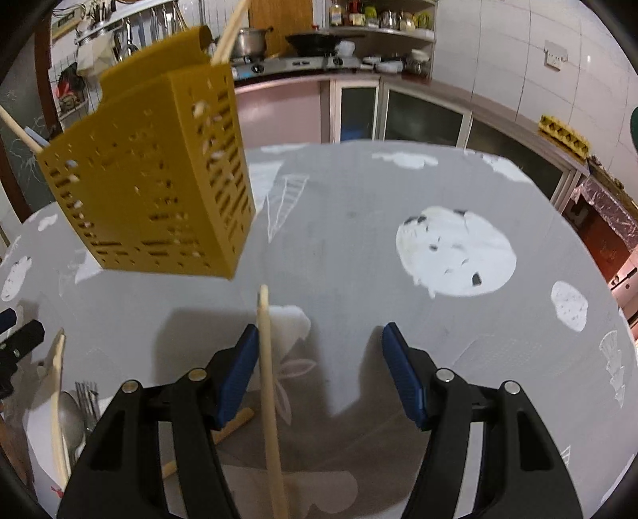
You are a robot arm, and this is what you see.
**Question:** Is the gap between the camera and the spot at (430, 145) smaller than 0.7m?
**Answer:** yes

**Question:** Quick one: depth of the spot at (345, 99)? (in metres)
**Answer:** 1.03m

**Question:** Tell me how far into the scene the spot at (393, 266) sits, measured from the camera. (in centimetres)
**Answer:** 16cm

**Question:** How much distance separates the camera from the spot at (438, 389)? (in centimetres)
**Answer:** 6cm

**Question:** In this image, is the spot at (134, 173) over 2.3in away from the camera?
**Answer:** yes

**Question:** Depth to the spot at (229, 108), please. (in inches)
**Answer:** 5in

